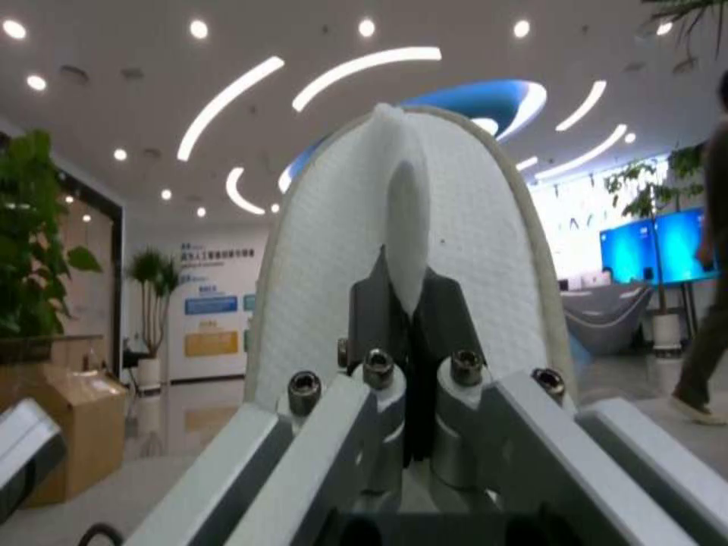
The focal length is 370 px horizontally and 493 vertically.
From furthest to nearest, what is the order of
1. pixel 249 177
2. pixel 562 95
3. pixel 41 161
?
pixel 249 177 > pixel 562 95 > pixel 41 161

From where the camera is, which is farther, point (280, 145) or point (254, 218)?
point (254, 218)

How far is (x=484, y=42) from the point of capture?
12.085ft

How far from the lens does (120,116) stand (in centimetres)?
428.3

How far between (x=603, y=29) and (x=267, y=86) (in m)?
3.531

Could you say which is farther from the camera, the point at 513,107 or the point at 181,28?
the point at 513,107

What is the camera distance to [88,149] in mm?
4745

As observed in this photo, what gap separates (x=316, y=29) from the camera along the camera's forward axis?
11.361 feet

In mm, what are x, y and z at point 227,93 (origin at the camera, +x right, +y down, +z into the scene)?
(-1535, -1513, 4052)

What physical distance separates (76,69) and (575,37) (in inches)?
201.78

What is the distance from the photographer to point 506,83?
4.160 meters

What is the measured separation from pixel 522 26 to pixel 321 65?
2052mm

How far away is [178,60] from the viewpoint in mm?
3668

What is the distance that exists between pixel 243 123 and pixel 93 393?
122.05 inches

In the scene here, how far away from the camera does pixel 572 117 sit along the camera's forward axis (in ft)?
15.364

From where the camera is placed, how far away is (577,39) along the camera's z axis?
3.693 m

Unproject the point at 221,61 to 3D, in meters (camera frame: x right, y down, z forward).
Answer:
(-1.472, -1.642, 3.715)

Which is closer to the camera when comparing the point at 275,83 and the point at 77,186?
the point at 275,83

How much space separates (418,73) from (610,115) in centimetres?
269.6

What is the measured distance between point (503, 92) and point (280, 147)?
9.565 feet

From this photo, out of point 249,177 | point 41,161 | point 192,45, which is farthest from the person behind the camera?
point 249,177

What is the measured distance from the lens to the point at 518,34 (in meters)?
3.613

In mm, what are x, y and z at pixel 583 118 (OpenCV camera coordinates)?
(2868, -1515, 4693)
